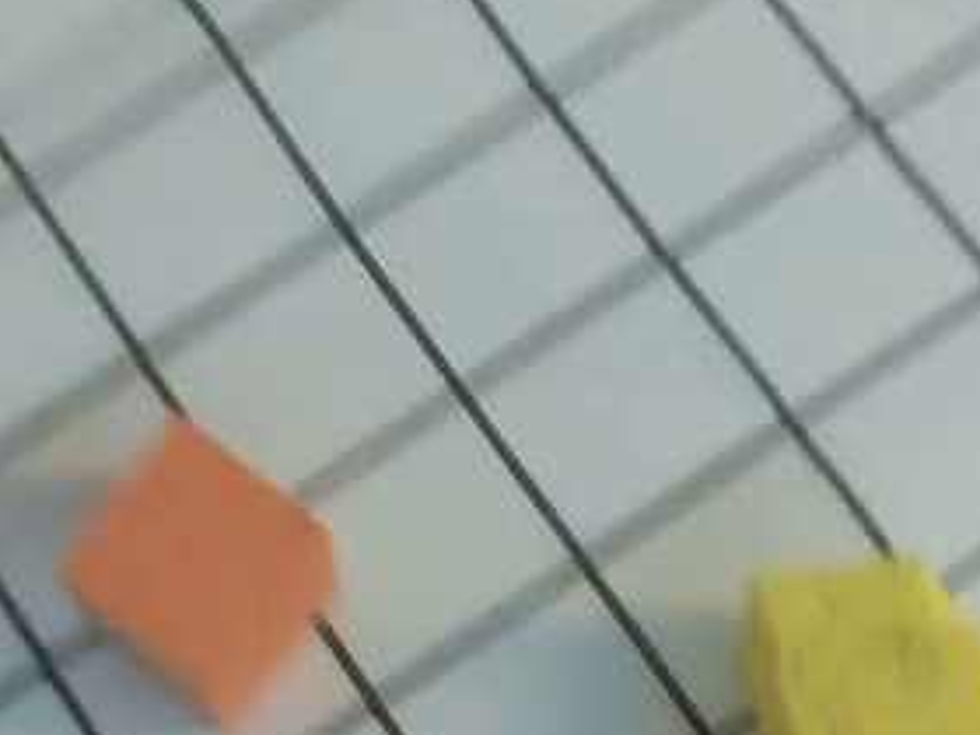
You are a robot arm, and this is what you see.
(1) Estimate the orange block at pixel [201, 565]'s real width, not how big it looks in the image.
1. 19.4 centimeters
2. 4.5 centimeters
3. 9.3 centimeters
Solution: 2
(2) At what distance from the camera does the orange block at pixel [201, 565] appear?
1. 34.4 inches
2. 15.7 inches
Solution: 2
